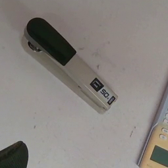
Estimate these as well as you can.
the stapler seen at (69,64) range from camera (m) ... 0.320
the stapler seen at (69,64) longest visible dimension (m) ... 0.142
